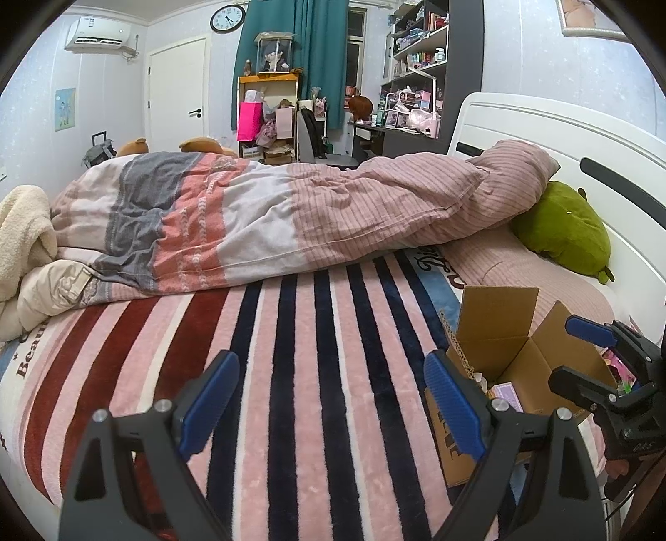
the spot at pixel <190, 251>/the spot at pixel <382, 112> closer to camera: spot at pixel <190, 251>
the spot at pixel <339, 212> z-depth (mm): 504
distance camera to the spot at pixel <448, 380> (mm): 88
